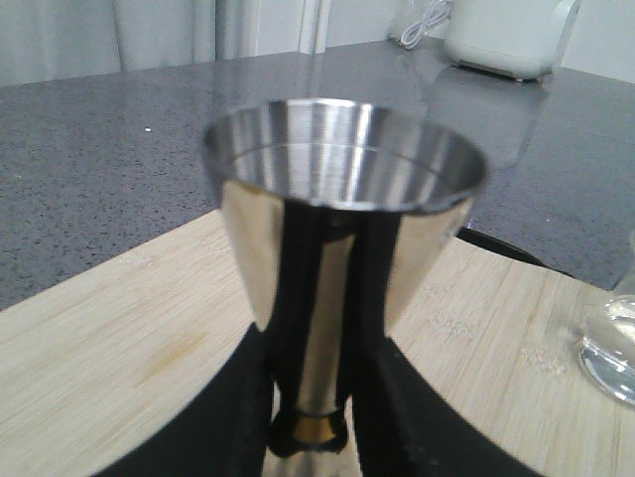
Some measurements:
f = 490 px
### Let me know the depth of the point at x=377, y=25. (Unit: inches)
The point at x=377, y=25 sits about 41.4in away.

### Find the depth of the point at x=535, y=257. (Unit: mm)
Approximately 315mm.

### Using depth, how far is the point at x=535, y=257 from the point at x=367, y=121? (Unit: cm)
Just about 24.7cm.

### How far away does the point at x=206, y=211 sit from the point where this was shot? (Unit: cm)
About 32.5cm.

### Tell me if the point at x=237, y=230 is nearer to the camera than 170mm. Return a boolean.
True

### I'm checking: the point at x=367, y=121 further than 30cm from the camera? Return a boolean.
False

